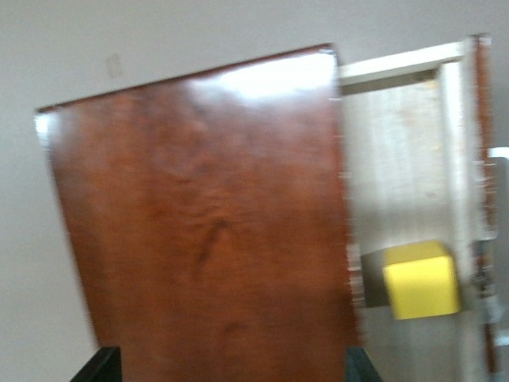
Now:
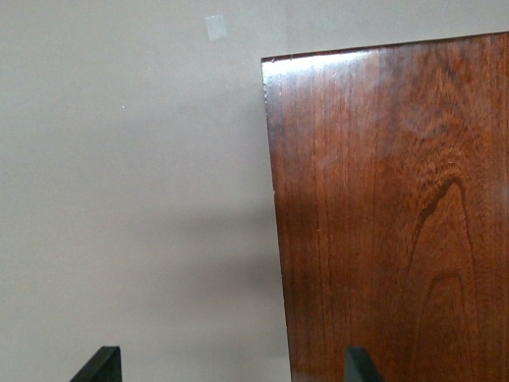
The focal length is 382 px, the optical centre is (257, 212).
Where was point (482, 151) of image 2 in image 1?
[246, 192]
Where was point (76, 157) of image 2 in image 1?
[24, 190]
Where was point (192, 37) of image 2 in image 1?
[97, 79]
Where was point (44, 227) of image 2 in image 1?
[8, 249]
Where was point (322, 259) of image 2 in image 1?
[117, 300]
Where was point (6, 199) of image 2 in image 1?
out of view
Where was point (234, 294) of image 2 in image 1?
hidden
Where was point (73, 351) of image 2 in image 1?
[38, 358]
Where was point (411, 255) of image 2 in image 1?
[196, 302]
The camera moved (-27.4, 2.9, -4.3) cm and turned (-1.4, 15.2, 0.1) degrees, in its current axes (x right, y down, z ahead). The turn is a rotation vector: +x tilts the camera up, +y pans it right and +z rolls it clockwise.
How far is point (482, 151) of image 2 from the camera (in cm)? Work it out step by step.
Same point in image 1: (246, 192)
Lens distortion: small
With the camera's turn undone = (246, 192) rotated by (1.4, -15.2, -0.1) degrees = (141, 182)
Parallax in x = 141 - 482 = -341 px
Pixels from centre = 141 - 257 = -116 px
Depth = (focal length * move right - pixels from centre * move ahead) / parallax = (382 * (-27.4) - (-116) * (-4.3)) / (-341) = (-10466.8 - 498.8) / (-341) = -10965.6 / (-341) = 32.2 cm
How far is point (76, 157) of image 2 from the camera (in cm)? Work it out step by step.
Same point in image 1: (24, 190)
Lens distortion: small
With the camera's turn undone = (24, 190) rotated by (1.4, -15.2, -0.1) degrees = (-147, 175)
Parallax in x = -147 - 76 = -223 px
Pixels from centre = -147 - 257 = -404 px
Depth = (focal length * move right - pixels from centre * move ahead) / parallax = (382 * (-27.4) - (-404) * (-4.3)) / (-223) = (-10466.8 - 1737.2) / (-223) = -12204 / (-223) = 54.7 cm
